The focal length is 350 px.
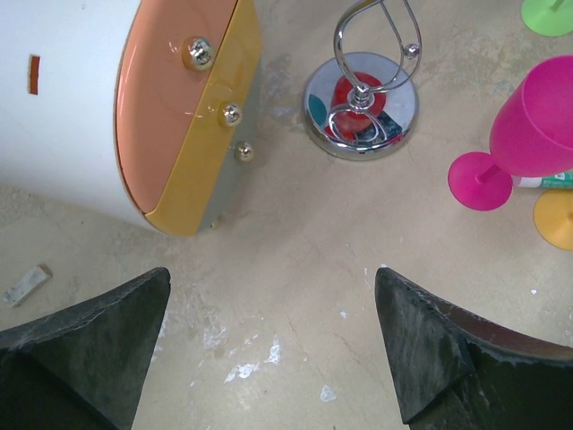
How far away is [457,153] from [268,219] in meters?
0.247

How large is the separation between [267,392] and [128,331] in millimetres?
307

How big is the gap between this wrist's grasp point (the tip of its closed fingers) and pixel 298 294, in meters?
0.259

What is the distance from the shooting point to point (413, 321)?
0.347ft

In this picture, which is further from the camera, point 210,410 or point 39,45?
point 210,410

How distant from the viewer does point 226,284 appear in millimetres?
407

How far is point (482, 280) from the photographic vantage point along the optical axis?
0.389 m

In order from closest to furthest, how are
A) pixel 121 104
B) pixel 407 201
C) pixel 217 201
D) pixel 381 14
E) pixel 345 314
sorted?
pixel 121 104 < pixel 217 201 < pixel 345 314 < pixel 407 201 < pixel 381 14

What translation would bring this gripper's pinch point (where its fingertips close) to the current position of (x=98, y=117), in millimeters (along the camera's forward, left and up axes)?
(51, 103, 83)

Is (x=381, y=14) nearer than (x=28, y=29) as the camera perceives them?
No

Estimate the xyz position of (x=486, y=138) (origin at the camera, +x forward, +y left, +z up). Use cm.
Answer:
(43.0, -24.4, 9.9)

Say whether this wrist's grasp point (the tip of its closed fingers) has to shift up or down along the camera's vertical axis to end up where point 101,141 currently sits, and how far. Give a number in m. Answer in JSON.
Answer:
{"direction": "up", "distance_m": 0.070}

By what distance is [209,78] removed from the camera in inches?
10.61

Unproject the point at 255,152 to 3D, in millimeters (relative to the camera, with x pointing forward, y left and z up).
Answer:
(445, 45, 83)

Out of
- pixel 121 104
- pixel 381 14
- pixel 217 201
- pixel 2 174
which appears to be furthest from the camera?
pixel 381 14

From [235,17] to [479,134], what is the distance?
32.3 centimetres

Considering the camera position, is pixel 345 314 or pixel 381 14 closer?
pixel 345 314

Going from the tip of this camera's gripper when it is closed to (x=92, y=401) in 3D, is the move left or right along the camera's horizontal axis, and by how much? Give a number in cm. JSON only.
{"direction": "left", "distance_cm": 4.4}

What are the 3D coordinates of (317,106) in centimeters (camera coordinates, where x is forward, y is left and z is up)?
(43.3, -3.3, 13.9)

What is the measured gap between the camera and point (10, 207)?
1.476 feet

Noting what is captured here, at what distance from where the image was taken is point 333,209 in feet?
1.380

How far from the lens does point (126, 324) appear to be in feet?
0.357

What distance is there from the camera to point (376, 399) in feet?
1.204

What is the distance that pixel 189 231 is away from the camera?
312 millimetres

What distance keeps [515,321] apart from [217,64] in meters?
0.397

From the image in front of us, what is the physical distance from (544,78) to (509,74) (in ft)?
0.651

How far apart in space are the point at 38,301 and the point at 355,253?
0.385 meters
